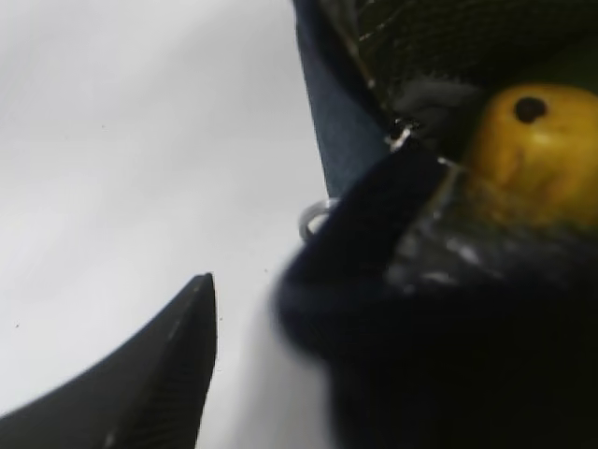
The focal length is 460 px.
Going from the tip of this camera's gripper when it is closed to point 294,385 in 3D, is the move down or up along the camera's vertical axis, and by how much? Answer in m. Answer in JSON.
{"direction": "down", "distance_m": 0.037}

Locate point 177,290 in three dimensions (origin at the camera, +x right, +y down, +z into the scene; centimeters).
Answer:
(-5.0, 3.4, 18.7)

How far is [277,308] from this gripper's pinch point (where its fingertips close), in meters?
0.057

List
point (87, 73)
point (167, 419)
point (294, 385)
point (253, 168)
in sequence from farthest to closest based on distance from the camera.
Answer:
point (87, 73), point (253, 168), point (294, 385), point (167, 419)

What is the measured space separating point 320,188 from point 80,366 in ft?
0.389

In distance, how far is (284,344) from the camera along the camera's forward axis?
0.169 metres

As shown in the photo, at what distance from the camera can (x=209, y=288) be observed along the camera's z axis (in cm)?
10.9

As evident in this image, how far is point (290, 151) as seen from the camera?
21.6cm

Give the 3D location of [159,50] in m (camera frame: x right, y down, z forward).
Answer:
(-0.083, -0.092, 0.270)

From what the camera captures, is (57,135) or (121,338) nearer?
(121,338)

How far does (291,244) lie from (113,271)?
0.077 metres

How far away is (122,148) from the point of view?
234 mm

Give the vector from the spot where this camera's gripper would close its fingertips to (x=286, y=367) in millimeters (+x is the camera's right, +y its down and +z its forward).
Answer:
(-4, 32, 43)

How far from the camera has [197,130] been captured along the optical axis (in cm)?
23.2

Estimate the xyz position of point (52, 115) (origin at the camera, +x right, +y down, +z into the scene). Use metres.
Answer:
(-0.137, -0.051, 0.254)

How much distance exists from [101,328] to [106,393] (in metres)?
0.127

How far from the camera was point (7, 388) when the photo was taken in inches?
6.94

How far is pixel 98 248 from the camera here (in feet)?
0.669

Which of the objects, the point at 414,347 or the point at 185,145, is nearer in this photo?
the point at 414,347

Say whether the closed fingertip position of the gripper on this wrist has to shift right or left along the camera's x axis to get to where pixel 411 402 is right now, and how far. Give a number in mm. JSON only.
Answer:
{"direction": "right", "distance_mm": 24}

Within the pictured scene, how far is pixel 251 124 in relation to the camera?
0.228 m

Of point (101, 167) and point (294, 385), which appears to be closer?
point (294, 385)

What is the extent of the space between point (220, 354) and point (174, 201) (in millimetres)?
75

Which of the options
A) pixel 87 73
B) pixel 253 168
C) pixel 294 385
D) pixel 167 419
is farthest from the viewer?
pixel 87 73

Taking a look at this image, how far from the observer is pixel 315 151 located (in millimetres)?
213

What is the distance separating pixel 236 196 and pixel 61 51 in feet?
0.549

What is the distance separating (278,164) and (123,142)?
84 millimetres
